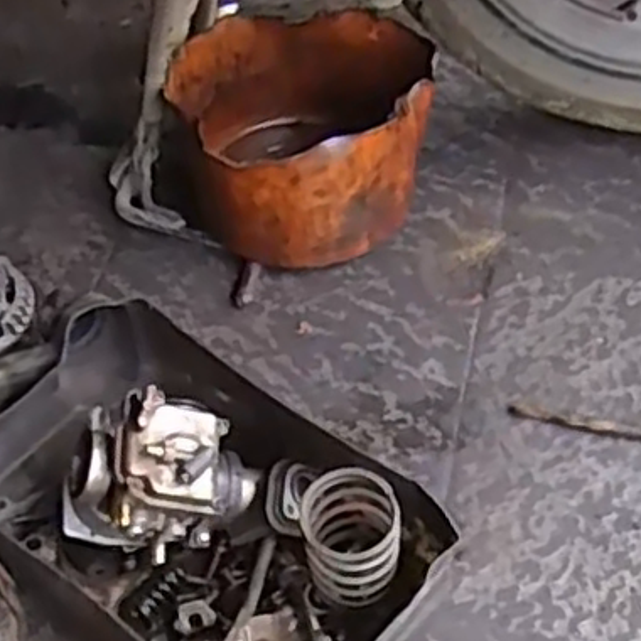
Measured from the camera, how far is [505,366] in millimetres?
717

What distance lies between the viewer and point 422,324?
0.75 m

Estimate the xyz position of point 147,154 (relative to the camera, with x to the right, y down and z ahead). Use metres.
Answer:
(-0.141, -0.131, 0.825)

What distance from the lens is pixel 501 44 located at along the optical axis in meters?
0.78

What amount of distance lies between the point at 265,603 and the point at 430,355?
0.757ft

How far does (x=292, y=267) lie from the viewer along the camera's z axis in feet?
2.55

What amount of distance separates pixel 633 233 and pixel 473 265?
0.12m

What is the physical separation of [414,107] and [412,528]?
31.4 cm

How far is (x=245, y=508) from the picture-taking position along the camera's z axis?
1.961 feet

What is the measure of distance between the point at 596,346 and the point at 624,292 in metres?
0.05

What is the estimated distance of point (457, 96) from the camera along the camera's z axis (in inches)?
35.63

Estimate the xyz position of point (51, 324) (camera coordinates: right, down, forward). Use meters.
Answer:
(-0.180, 0.004, 0.666)

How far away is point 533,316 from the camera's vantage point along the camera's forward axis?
2.443ft

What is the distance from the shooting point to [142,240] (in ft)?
2.69

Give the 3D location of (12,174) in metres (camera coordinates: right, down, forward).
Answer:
(-0.277, -0.128, 0.909)

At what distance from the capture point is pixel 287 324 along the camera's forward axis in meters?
0.76

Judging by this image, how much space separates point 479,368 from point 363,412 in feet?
0.29
